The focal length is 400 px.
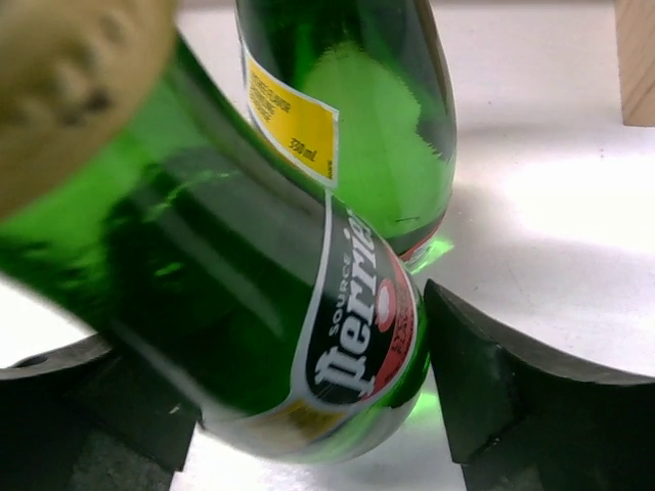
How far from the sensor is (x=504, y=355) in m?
0.081

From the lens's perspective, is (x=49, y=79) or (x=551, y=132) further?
(x=551, y=132)

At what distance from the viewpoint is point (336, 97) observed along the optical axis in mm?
88

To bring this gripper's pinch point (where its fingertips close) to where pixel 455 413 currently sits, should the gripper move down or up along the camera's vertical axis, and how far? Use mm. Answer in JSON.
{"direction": "down", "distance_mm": 27}

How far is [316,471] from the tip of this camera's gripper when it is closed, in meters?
0.078

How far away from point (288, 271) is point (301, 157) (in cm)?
4.0

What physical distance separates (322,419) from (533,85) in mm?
220

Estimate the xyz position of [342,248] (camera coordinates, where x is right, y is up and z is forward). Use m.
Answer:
(0.001, -0.001, 0.080)

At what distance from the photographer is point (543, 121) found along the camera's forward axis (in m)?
0.214

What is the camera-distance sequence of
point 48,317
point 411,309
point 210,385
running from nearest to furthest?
point 210,385 → point 411,309 → point 48,317

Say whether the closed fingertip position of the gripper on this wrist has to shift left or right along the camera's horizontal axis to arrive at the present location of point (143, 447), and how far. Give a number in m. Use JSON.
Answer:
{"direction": "left", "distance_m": 0.038}

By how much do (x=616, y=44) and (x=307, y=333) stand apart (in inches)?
10.19

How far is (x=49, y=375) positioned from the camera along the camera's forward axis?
6.3 centimetres

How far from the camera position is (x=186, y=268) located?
58mm

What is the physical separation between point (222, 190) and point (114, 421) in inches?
2.10

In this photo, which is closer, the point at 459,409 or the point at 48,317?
the point at 459,409

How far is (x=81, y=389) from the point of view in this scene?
6.8cm

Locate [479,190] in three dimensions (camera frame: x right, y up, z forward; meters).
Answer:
(0.073, 0.027, 0.204)

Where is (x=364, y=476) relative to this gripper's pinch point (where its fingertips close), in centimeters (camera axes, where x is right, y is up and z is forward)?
(1.7, -7.6, 1.3)

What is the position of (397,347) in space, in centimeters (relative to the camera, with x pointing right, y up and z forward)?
(1.5, -2.4, 9.5)

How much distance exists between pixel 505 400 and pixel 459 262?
12.0 cm

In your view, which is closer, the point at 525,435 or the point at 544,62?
the point at 525,435

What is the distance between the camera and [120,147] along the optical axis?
0.053 meters

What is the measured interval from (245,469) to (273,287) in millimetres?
139

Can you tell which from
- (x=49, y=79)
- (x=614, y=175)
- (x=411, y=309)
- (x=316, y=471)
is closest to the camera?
(x=49, y=79)

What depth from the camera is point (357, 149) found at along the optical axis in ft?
0.326

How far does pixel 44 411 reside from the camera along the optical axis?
2.36 inches
